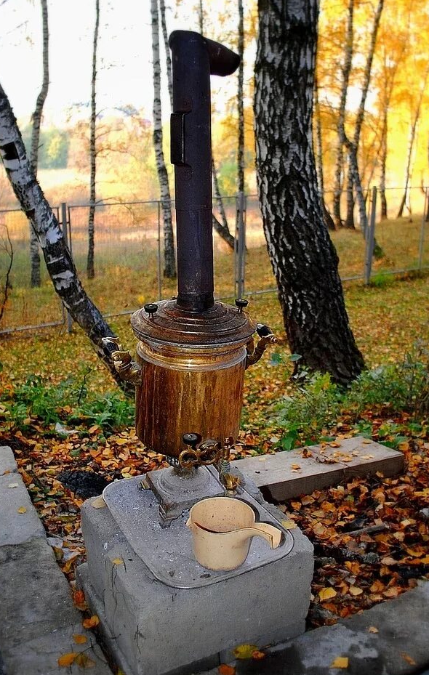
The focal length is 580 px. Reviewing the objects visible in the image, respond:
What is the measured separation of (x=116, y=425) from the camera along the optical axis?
484 cm

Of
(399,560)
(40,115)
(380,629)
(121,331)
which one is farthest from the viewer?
(40,115)

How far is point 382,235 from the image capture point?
664 inches

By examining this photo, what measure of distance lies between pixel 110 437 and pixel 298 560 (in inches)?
99.6

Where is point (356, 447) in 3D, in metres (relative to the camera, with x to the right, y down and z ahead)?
(0.94, 0.73, 3.82)

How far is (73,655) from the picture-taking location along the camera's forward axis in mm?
2191

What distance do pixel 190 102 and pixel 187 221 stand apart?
47 centimetres

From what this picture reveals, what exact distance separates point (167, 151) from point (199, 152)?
1869 cm

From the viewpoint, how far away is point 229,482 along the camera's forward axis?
2649 mm

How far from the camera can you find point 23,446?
14.1 ft

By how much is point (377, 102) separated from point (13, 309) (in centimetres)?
1852

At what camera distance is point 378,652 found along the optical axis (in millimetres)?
2209

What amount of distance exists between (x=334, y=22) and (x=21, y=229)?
12.0 meters

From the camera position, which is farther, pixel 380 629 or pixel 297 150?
pixel 297 150

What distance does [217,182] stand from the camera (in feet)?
56.2

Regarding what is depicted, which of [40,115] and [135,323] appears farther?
[40,115]

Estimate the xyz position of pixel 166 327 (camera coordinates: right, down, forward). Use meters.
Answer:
(-0.20, -0.04, 2.37)

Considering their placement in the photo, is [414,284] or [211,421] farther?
[414,284]

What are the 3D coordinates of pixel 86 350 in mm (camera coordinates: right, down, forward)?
(-1900, 193, 8551)

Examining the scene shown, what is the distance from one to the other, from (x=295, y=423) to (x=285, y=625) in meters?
2.30

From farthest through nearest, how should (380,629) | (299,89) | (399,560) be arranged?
(299,89) → (399,560) → (380,629)

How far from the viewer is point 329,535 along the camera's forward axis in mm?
3126

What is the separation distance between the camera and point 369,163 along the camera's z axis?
992 inches
